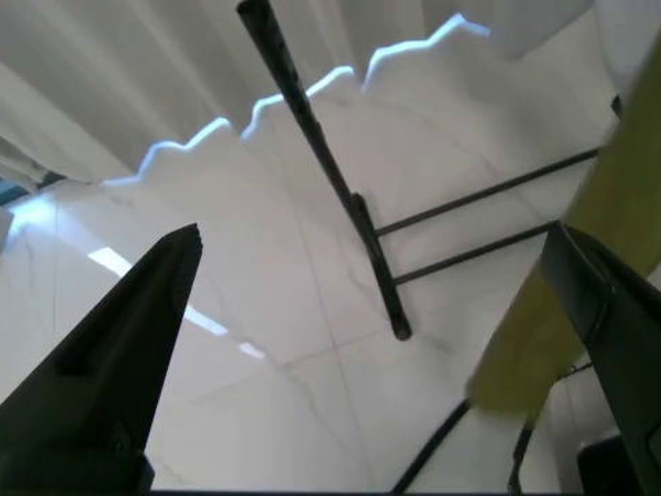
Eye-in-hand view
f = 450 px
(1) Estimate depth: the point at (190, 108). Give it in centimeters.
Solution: Around 139.5 centimeters
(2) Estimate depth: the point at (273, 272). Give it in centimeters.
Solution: Around 121.9 centimeters
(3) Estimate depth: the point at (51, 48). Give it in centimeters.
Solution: Around 112.6 centimeters
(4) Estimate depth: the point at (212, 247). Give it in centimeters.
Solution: Around 129.3 centimeters
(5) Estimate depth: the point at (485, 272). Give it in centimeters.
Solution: Around 106.2 centimeters
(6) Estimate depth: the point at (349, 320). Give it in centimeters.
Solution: Around 110.7 centimeters
